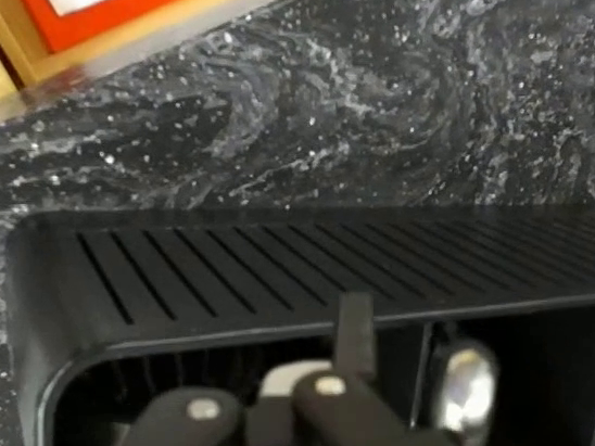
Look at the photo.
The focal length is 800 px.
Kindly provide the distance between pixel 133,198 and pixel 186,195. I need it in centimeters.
1.8 centimeters

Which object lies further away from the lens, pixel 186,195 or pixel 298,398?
pixel 186,195

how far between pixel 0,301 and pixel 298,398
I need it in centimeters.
17.9 centimeters

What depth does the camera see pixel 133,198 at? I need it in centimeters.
27.9 centimeters

